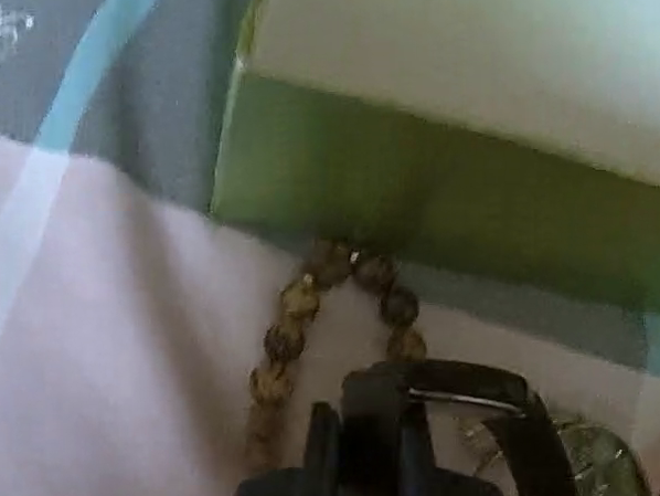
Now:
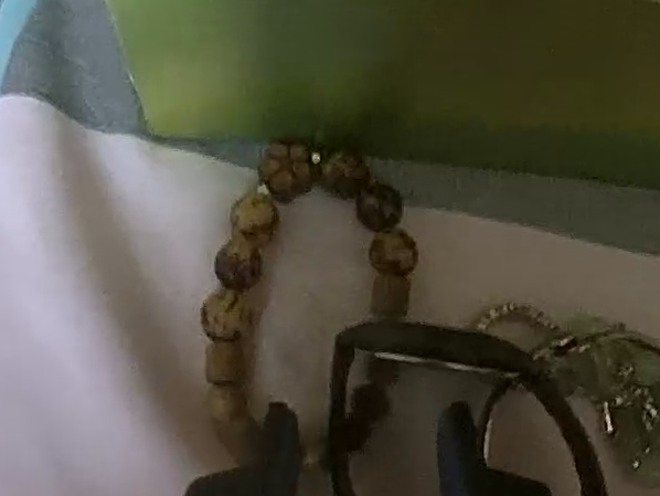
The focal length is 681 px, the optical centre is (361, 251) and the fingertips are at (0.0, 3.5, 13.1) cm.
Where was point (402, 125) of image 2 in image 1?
[422, 235]
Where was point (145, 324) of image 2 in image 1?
[197, 381]
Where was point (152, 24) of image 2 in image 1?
[239, 135]
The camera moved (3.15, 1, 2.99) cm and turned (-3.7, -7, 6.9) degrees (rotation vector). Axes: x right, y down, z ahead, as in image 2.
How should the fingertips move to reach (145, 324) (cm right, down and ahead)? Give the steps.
In image 1: (197, 381)
Lens distortion: small
Without the rotation = (197, 381) rotated by (3.7, 7, -6.9) degrees = (298, 347)
Shift in x = 298 - 145 = 153 px
Pixels from centre = 298 - 361 = -63 px
Depth = (focal length × move right - pixels from centre × move ahead) / shift = (681 × 3.15 - (-63) × 2.99) / 153 = (2145.15 - (-188.37)) / 153 = 2333.52 / 153 = 15.3 cm
Right of the camera ≈ -5.1 cm
Down from the camera ≈ 1.7 cm
From the fingertips = (right, down, depth) - fingertips = (-5.1, 1.7, 15.3) - (0.0, 3.5, 13.1) = (-5.1, -1.8, 2.2) cm
Between the fingers? no
